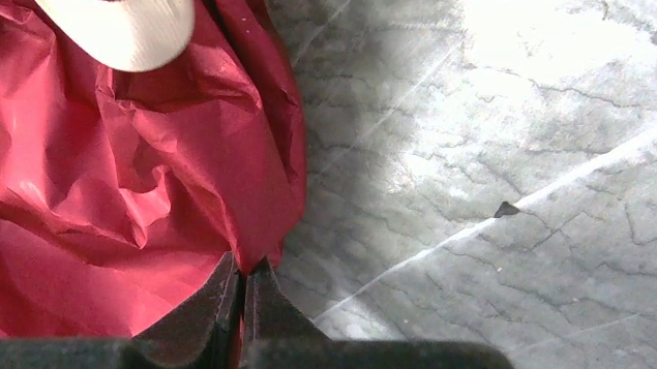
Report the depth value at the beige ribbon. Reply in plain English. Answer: The beige ribbon is at a depth of 10.8 centimetres.
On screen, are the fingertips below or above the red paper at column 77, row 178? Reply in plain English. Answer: The fingertips appear below the red paper at column 77, row 178 in the 2D image.
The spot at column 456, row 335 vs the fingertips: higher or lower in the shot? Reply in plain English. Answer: The spot at column 456, row 335 is lower in the shot.
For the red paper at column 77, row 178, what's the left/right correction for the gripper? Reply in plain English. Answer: Compared with the fingertips, the red paper at column 77, row 178 sits off to the side by 6.0 centimetres left.
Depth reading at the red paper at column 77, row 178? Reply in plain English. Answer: The estimated depth of the red paper at column 77, row 178 from the camera is 15.6 centimetres.
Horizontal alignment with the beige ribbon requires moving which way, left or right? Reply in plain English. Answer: Relative to my fingers, the beige ribbon is on my left.
